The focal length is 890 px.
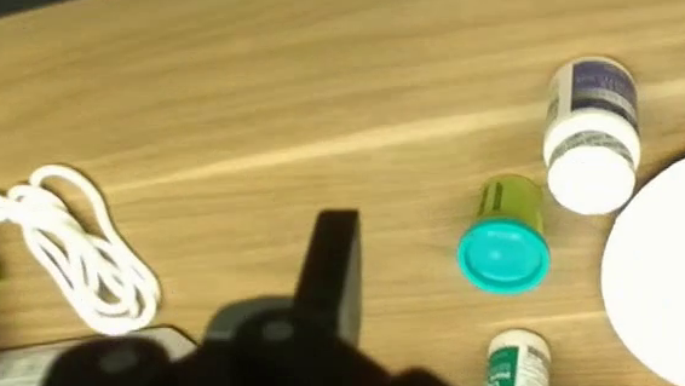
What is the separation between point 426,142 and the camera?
0.515 metres

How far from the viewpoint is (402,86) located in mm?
496

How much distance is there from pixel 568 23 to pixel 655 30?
1.76 inches

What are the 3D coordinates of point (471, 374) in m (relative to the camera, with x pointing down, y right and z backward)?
(0.127, 0.091, -0.628)

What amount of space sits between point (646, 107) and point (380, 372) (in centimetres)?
40.1

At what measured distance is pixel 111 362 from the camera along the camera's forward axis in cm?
11.0

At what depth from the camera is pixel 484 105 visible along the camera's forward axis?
0.491 meters

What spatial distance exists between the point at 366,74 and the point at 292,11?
0.054 meters

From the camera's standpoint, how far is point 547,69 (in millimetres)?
468

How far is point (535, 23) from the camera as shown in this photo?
0.453 m

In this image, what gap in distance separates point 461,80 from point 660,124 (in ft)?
0.367

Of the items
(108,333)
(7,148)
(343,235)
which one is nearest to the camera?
(343,235)

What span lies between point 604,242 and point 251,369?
0.450m

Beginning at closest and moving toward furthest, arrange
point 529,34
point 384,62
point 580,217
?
1. point 529,34
2. point 384,62
3. point 580,217

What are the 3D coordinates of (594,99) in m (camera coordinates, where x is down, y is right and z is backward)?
(-0.045, 0.122, -0.417)

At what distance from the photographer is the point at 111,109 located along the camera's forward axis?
1.821 ft

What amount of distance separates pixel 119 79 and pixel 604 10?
28.5 centimetres

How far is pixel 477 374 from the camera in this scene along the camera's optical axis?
62.7cm

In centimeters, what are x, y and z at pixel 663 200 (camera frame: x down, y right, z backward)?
(0.4, 17.9, -48.0)

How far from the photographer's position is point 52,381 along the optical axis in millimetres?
110

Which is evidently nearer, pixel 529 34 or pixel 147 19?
pixel 529 34

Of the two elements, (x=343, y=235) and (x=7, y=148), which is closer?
(x=343, y=235)

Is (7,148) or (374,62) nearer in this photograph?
(374,62)
